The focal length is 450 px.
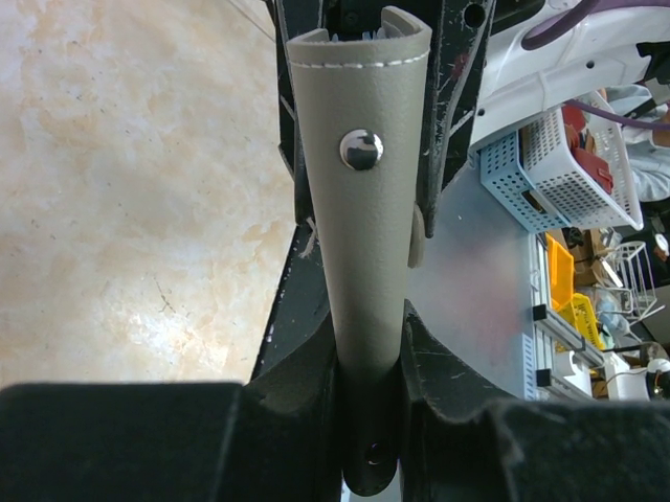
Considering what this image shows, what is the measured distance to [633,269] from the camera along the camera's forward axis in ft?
10.62

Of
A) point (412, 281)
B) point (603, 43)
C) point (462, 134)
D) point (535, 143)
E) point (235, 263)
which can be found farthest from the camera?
point (535, 143)

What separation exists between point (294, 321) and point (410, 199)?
1.259 ft

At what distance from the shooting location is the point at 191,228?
1.347 feet

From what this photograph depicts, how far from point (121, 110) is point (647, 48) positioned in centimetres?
44.6

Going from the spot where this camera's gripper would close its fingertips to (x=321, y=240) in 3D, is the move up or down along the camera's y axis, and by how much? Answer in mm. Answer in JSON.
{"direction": "up", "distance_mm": 21}

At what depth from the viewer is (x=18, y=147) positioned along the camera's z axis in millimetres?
339

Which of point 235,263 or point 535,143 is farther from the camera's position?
point 535,143

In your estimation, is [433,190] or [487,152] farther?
[487,152]

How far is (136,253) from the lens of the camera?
37.2 centimetres

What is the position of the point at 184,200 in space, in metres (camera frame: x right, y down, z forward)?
(-0.133, -0.045, 0.415)

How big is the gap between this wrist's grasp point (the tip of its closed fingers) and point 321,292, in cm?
34.0

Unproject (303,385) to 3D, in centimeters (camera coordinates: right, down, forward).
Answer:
(-0.6, 2.4, 8.1)

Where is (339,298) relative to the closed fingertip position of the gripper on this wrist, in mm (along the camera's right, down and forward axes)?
(-12, -10, -62)

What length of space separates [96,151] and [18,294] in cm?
12.7

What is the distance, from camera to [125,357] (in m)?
0.34

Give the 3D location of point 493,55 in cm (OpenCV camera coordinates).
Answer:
(11.3, -13.9, 31.2)

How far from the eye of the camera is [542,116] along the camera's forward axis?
2.555 feet

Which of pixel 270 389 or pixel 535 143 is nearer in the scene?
pixel 270 389

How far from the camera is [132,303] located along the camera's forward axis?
0.36m

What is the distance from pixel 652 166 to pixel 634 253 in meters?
2.10

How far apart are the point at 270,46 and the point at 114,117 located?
240mm

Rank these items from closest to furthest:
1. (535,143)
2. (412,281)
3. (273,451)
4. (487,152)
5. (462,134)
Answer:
(273,451) < (462,134) < (412,281) < (535,143) < (487,152)

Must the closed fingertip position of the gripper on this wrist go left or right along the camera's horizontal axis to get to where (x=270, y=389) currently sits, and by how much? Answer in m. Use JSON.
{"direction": "left", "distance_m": 0.024}

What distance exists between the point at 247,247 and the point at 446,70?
0.32 meters

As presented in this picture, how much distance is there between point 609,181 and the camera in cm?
79.8

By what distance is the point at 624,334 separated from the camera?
2938 millimetres
